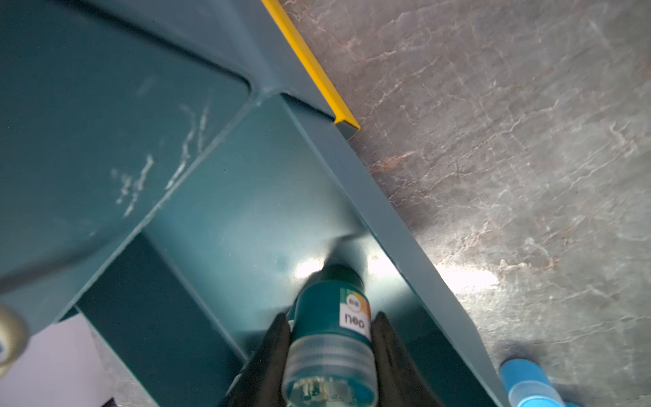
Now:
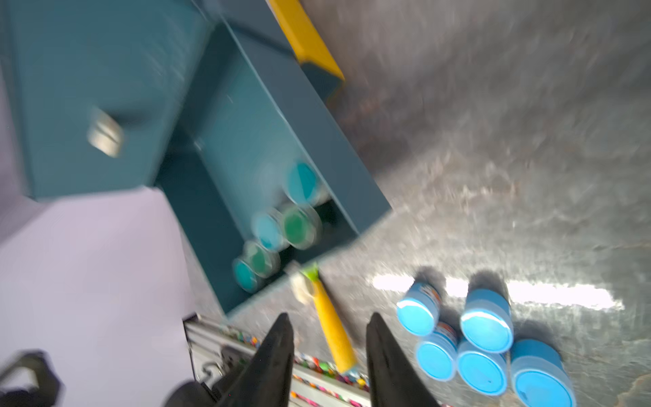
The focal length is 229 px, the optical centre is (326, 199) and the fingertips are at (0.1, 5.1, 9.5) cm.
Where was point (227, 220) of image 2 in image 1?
[198, 322]
